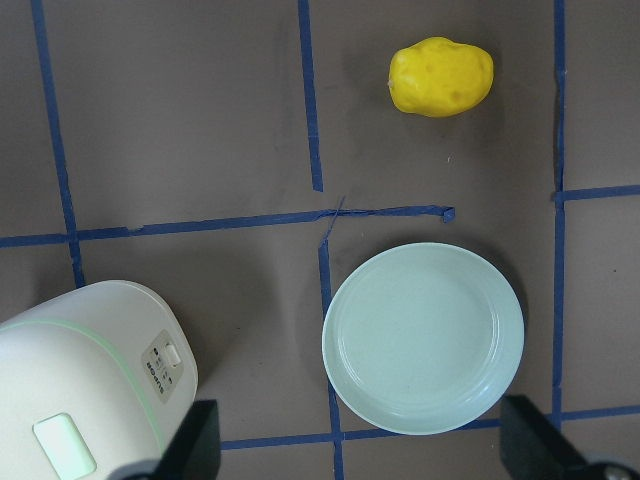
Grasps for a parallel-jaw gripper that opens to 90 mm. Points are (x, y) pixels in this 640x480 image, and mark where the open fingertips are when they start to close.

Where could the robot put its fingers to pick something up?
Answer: [[425, 128], [449, 31]]

